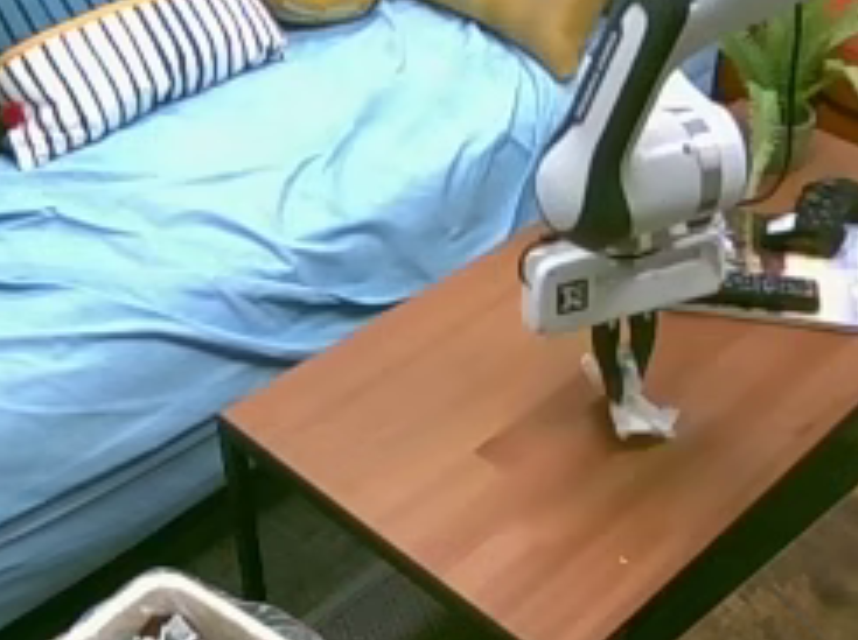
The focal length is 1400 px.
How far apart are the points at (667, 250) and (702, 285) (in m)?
0.061
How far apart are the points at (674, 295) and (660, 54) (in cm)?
35.8
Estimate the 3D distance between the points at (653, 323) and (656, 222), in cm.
23.0
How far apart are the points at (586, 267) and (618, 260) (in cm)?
2.9
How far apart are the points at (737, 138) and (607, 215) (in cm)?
13.4
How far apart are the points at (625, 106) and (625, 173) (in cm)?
5.6
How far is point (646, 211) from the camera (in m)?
1.070
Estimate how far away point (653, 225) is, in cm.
108.4
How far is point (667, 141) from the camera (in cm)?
108.4
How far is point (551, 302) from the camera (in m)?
1.227
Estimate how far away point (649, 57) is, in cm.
98.1
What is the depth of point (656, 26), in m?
0.970
